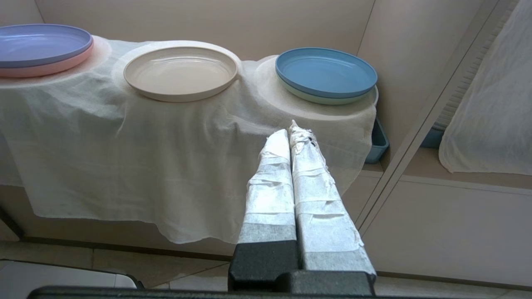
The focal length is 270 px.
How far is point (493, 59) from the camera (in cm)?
37.8
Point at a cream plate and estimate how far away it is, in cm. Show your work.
Location: (181, 72)
Endpoints: (124, 74), (237, 74)
Size in the image = 237 − 124 = 113 px
Actual size ≈ 19.8 cm
Distance = focal length × actual size / size in the image = 270 × 19.8 / 113 = 47.3 cm
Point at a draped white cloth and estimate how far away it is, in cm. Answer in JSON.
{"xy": [124, 166], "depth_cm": 46.3}
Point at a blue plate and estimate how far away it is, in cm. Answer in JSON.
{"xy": [326, 74], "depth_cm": 53.3}
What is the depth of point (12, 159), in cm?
47.0
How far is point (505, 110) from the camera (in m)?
0.462
